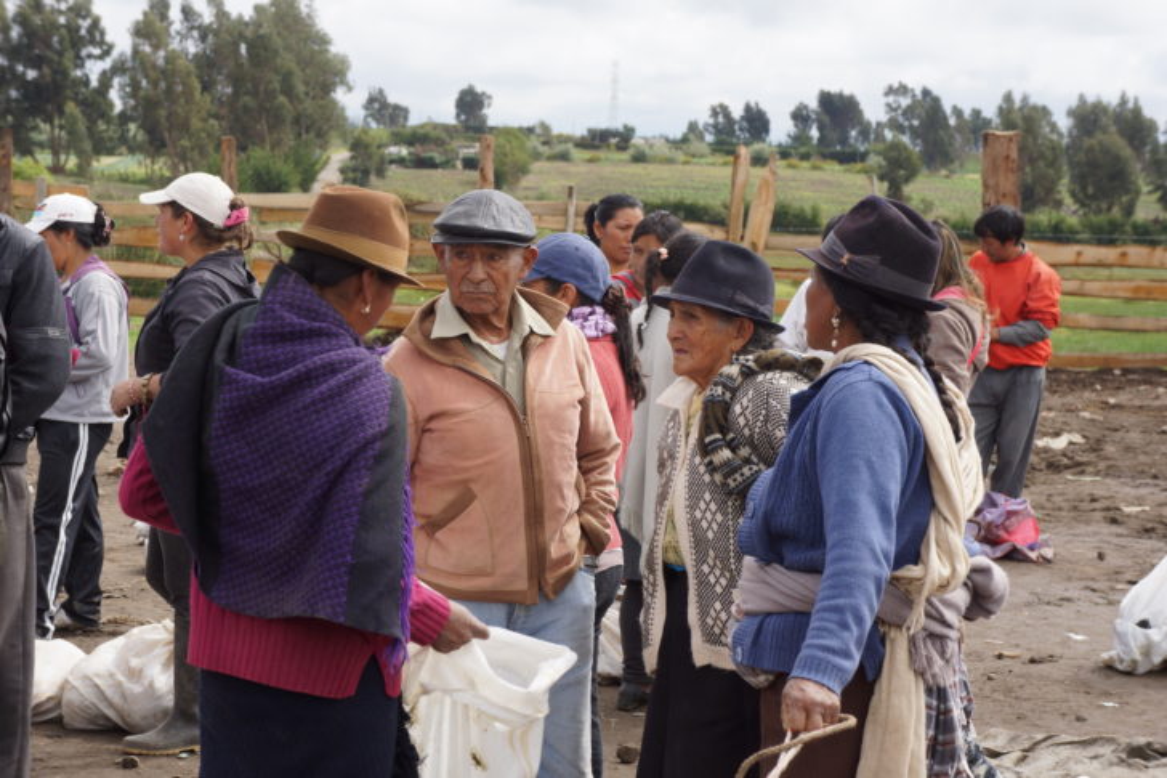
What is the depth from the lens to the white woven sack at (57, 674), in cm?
566.8
